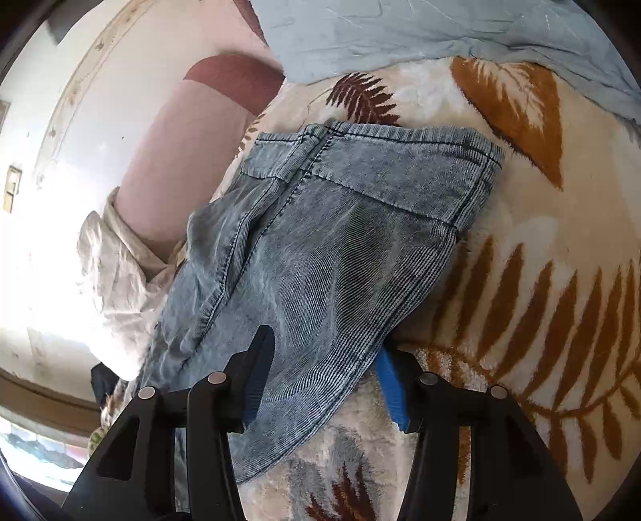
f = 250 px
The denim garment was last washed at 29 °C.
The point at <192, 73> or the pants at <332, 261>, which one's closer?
The pants at <332, 261>.
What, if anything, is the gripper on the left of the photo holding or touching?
It appears to be touching or right up against the grey denim garment.
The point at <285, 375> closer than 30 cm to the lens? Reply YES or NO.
YES.
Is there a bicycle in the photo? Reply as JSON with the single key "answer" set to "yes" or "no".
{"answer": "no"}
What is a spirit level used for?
A spirit level is used to check whether a surface is perfectly horizontal or vertical.
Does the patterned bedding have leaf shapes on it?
Yes, it does
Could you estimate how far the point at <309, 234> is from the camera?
17.0 cm.
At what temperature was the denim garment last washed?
At 29 °C
